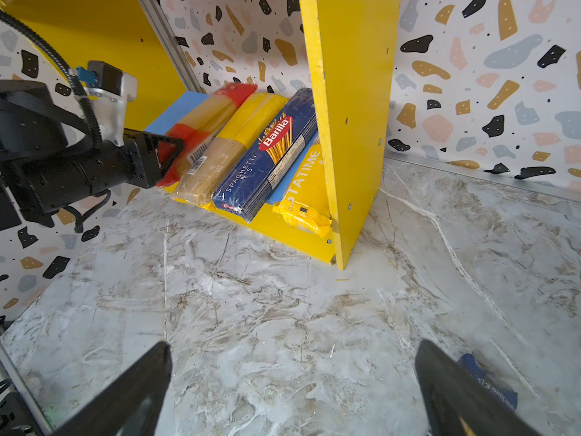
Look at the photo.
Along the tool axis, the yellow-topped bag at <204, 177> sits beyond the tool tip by 307mm.
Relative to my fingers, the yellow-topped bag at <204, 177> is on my left.
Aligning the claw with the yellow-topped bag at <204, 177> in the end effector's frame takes 135mm left and 44mm down.
